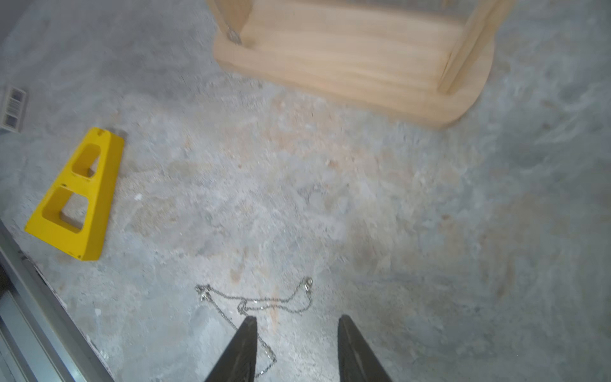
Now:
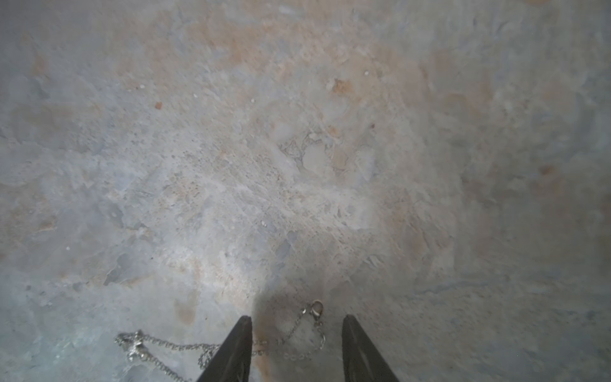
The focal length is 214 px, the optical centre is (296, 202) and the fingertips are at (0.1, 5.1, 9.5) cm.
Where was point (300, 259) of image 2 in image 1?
[302, 253]
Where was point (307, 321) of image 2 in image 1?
[302, 291]
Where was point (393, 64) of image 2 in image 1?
[361, 155]
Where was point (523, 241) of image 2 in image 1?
[432, 257]
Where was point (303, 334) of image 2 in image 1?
[298, 298]
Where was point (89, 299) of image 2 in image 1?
[185, 263]
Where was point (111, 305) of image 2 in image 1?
[196, 267]
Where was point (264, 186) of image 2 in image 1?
[287, 210]
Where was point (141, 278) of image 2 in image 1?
[215, 254]
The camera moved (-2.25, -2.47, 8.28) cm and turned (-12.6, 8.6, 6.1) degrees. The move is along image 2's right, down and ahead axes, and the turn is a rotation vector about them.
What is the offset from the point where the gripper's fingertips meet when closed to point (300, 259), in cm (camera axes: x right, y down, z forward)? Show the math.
Same point in image 1: (302, 253)
Lens distortion: small
With the camera's turn undone = (302, 253) rotated by (12.6, -8.6, -6.1) degrees = (273, 206)
Shift in y = 206 - 259 = -53 px
Pixels from centre = 206 - 202 = 4 px
Depth = (focal length × move down - pixels from centre × move ahead) / shift = (214 × (-2.47) - 4 × 8.28) / (-53) = (-528.58 - 33.12) / (-53) = -561.7 / (-53) = 10.6 cm
Right of the camera = (x - centre x) × depth / focal length = (300 - 296) × 10.6 / 214 = 0.2 cm
Down from the camera = (y - centre y) × depth / focal length = (259 - 202) × 10.6 / 214 = 2.8 cm
Offset = (right, down, depth) - fingertips = (0.2, 2.8, 10.6) - (0.1, 5.1, 9.5) = (0.1, -2.3, 1.1) cm
Between the fingers? no
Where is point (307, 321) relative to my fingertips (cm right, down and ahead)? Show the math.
Same point in image 1: (302, 291)
Lens distortion: small
With the camera's turn undone = (302, 291) rotated by (12.6, -8.6, -6.1) degrees = (277, 241)
Shift in y = 241 - 321 = -80 px
Pixels from centre = 241 - 202 = 39 px
Depth = (focal length × move down - pixels from centre × move ahead) / shift = (214 × (-2.47) - 39 × 8.28) / (-80) = (-528.58 - 322.92) / (-80) = -851.5 / (-80) = 10.6 cm
Right of the camera ≈ 0.6 cm
Down from the camera ≈ 5.5 cm
Offset = (right, down, depth) - fingertips = (0.6, 5.5, 10.6) - (0.1, 5.1, 9.5) = (0.5, 0.4, 1.1) cm
Between the fingers? maybe
